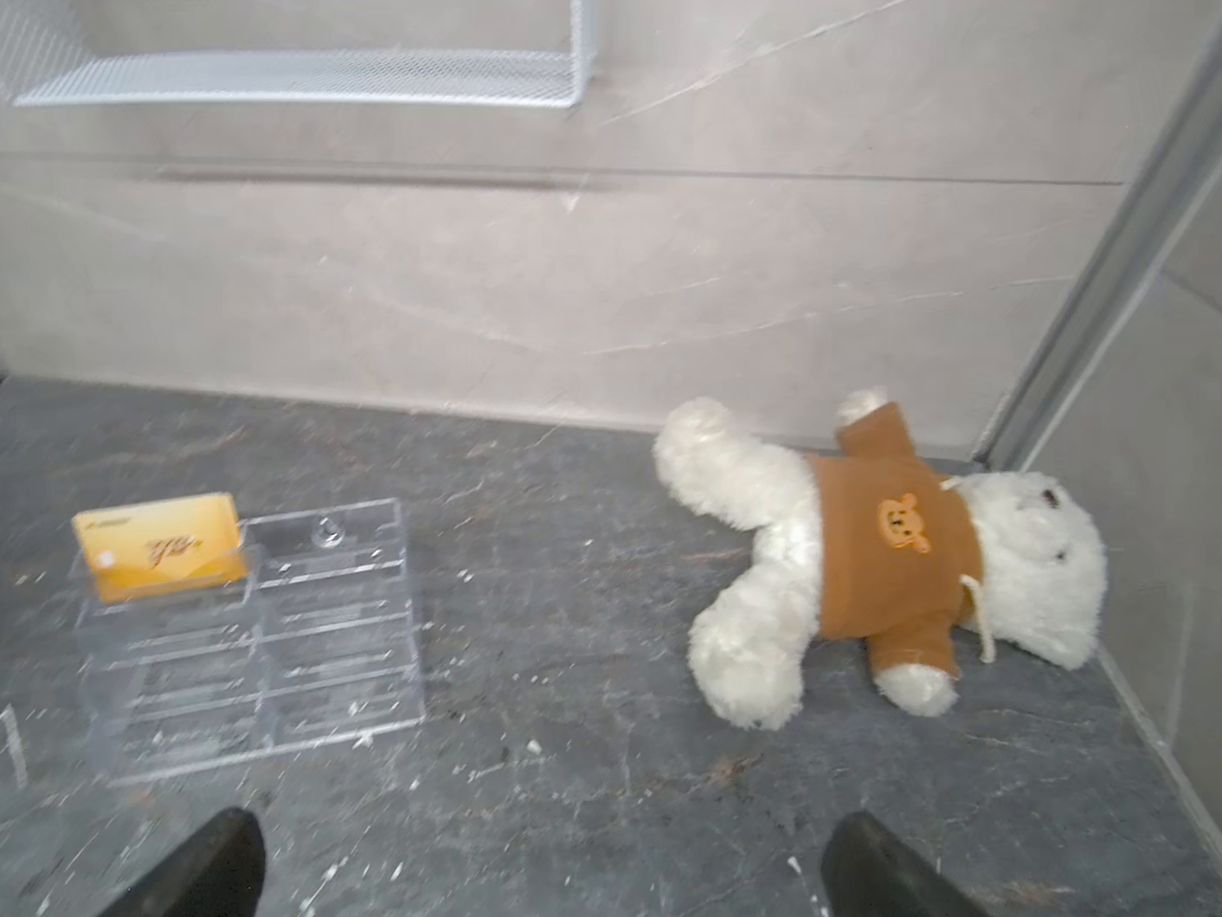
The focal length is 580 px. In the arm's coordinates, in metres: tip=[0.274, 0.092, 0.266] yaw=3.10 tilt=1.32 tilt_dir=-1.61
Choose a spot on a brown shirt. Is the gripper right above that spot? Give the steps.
Brown shirt: at (885, 552)
Spot straight below the gripper: below the image
Gap right in the image ≈ 0.215 m
Gap up in the image ≈ 0.231 m
Image right, in the arm's axes = (cos(yaw), sin(yaw)) = (cos(3.10), sin(3.10)) = (-0.999, 0.042)
Image up, in the arm's axes = (-sin(yaw), cos(yaw)) = (-0.042, -0.999)
Move = gap right · image right + gap up · image up = 0.215 · (-0.999, 0.042) + 0.231 · (-0.042, -0.999) = (-0.224, -0.222) m
New position = tip + move = (0.274, 0.092) + (-0.224, -0.222) = (0.050, -0.130) m
Distance to move = √((-0.224)² + (-0.222)²) = 0.315 m
Lined up (within 0.02 m)? 0.315 ≥ 0.02, so no
